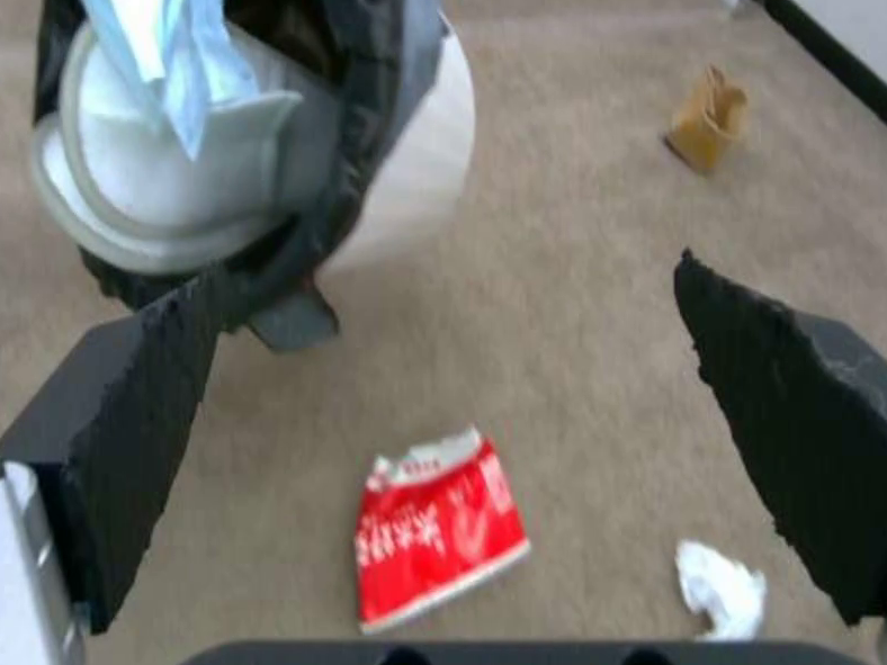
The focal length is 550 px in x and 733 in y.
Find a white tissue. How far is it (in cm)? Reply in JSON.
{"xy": [719, 586], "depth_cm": 50.9}
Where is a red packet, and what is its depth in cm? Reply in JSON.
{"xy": [437, 522], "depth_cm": 48.3}
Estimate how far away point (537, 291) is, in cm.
69.6
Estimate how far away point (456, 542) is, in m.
0.480
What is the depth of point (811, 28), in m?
1.316
